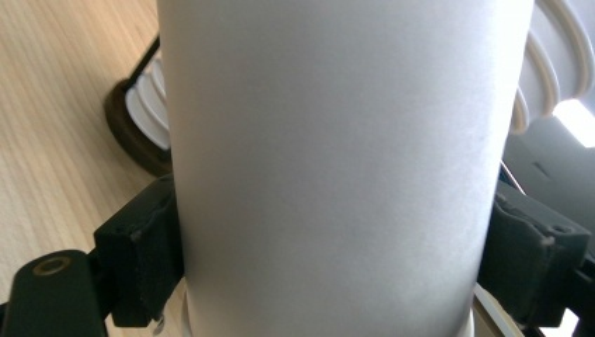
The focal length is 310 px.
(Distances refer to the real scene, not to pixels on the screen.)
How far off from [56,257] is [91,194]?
0.435ft

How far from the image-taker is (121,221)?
64 millimetres

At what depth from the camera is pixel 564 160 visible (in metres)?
3.907

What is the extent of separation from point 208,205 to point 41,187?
5.77 inches

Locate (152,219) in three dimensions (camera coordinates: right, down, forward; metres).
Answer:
(-0.031, 0.011, 0.066)

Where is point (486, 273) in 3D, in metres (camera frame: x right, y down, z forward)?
(0.049, 0.027, 0.077)

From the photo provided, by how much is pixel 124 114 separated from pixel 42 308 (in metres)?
0.199

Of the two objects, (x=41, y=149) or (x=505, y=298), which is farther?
(x=41, y=149)

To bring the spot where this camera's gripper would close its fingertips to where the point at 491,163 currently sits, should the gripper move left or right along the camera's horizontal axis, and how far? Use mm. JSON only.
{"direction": "right", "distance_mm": 29}

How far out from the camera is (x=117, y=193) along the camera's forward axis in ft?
0.622

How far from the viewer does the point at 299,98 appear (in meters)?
0.047

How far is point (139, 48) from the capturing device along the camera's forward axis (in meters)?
0.318

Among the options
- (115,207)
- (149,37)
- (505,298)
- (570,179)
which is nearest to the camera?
(505,298)

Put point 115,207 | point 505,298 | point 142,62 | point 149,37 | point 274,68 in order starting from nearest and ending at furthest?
1. point 274,68
2. point 505,298
3. point 115,207
4. point 142,62
5. point 149,37

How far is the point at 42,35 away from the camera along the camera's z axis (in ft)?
0.713

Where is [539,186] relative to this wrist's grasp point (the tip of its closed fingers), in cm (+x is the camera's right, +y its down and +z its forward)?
(320.2, 22.6, 388.0)

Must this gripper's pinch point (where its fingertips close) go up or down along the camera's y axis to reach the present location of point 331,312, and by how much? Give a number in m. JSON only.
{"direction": "down", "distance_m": 0.021}

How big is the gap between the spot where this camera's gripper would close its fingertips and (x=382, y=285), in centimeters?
5.7

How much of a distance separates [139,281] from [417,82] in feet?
0.209

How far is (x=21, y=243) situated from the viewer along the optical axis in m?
0.134

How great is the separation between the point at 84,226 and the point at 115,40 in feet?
0.691

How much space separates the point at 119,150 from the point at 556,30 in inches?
10.02

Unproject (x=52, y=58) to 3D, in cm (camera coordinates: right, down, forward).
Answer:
(-17.1, -7.7, 21.2)

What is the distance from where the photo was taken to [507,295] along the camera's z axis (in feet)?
0.235

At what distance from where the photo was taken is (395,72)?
0.045 meters

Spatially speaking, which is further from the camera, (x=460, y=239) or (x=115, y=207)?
(x=115, y=207)

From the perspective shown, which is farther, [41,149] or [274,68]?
[41,149]
